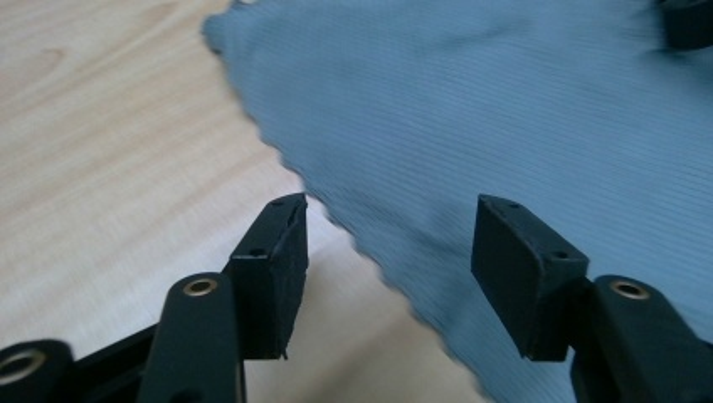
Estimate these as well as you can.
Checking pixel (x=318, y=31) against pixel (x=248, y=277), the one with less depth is pixel (x=248, y=277).
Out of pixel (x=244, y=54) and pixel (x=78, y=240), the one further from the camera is pixel (x=244, y=54).
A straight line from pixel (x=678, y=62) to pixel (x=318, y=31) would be 16 cm long.
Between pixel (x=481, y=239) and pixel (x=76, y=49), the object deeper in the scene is pixel (x=76, y=49).
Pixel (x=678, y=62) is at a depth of 16 cm.
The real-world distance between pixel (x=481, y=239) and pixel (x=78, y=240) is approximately 12 cm.
